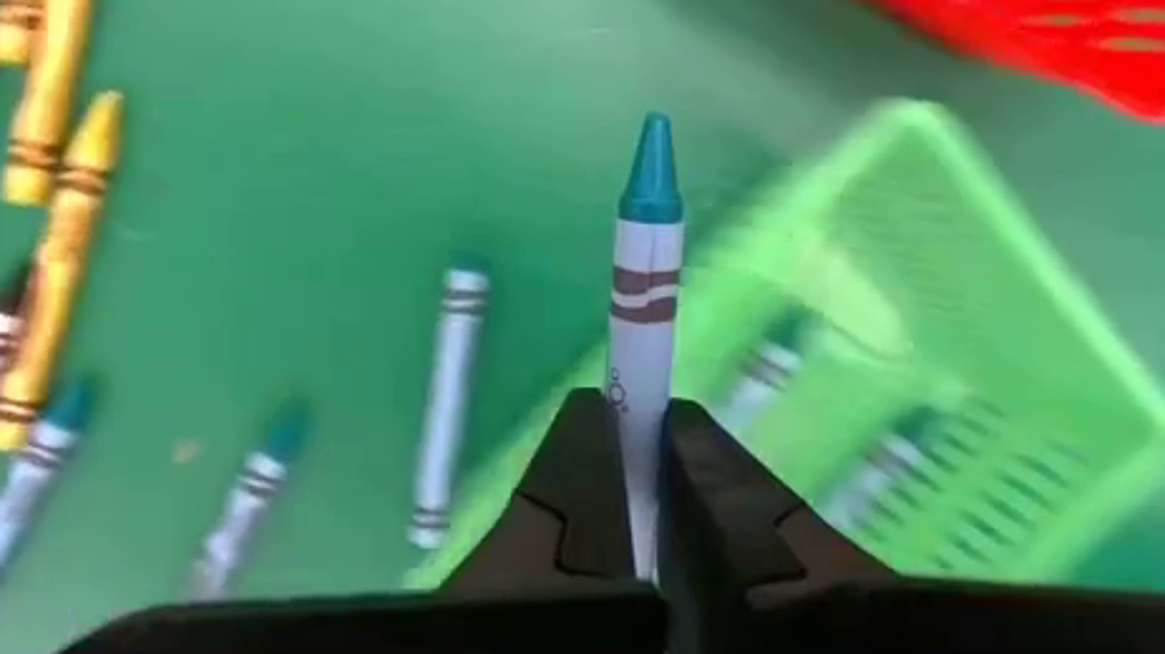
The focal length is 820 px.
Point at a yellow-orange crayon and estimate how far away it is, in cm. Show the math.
Pixel: (94, 147)
Edges: (4, 448), (109, 94)
Apparent size = √((109 - 4)² + (448 - 94)²) = 369 px
Actual size ≈ 9.2 cm
Depth = focal length × actual size / apparent size = 820 × 9.2 / 369 = 20.4 cm
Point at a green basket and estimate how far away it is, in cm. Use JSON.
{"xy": [889, 237], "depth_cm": 21.2}
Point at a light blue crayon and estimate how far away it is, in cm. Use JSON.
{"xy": [56, 433], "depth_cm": 20.3}
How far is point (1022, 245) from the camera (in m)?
0.169
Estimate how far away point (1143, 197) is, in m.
0.233
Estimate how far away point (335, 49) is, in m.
0.197
